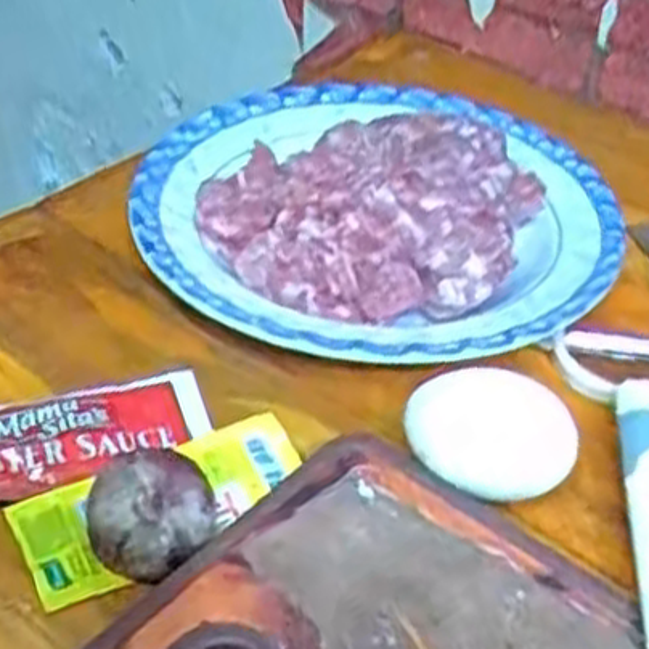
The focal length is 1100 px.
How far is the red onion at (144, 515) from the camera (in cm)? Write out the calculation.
Endpoints: (150, 449), (150, 584)
Actual span: about 4.4 cm
Span in pixels = 584 - 449 = 135 px
Distance = focal length * actual span / span in pixels = 1100 * 4.4 / 135 = 35.9 cm
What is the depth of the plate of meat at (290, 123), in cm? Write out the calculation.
Endpoints: (128, 209), (626, 237)
Actual span: about 22.6 cm
Span in pixels = sqrt((626 - 128)^2 + (237 - 209)^2) = 499 px
Distance = focal length * actual span / span in pixels = 1100 * 22.6 / 499 = 49.8 cm
